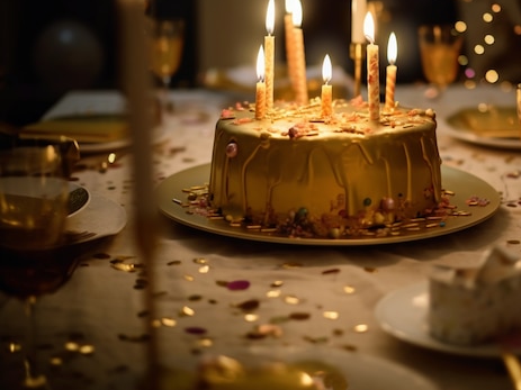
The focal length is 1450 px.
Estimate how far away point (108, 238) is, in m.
1.35
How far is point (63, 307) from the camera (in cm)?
118.7
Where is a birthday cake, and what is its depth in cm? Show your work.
Position in the image: (323, 168)
Edge pixels: (210, 170), (438, 168)
Size in the image = √((438 - 210)² + (170 - 168)²) = 228 px
True size ≈ 21.3 cm
Depth = focal length · true size / size in the image = 1450 · 21.3 / 228 = 135.5 cm
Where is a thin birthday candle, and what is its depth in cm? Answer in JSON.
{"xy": [269, 54], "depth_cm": 142.7}
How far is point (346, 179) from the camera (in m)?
1.34
